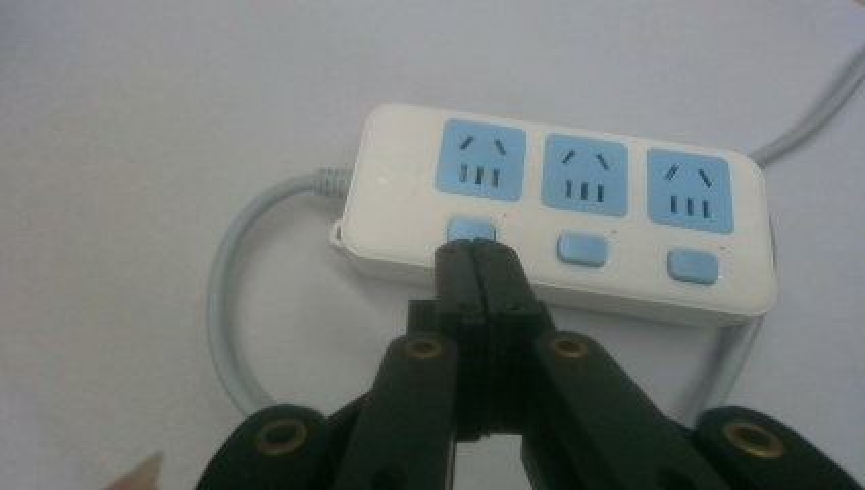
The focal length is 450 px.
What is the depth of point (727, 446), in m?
0.055
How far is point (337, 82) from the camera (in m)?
0.226
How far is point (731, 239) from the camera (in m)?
0.170
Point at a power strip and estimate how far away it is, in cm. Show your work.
Location: (629, 217)
Opposite edges: (351, 184), (769, 247)
Span in pixels = sqrt((769 - 351)^2 + (247 - 184)^2) = 423 px
Real span: about 16.3 cm
Depth = focal length * real span / span in pixels = 450 * 16.3 / 423 = 17.3 cm
